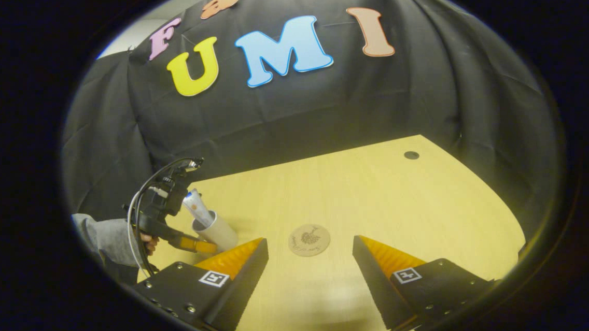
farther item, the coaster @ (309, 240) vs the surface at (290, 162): the surface at (290, 162)
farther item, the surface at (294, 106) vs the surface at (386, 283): the surface at (294, 106)
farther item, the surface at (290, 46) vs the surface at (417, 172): the surface at (290, 46)
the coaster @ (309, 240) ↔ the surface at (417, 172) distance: 14.7 in
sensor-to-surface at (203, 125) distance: 27.9 in
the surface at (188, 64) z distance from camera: 21.6 in
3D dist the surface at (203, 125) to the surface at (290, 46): 22.1 in
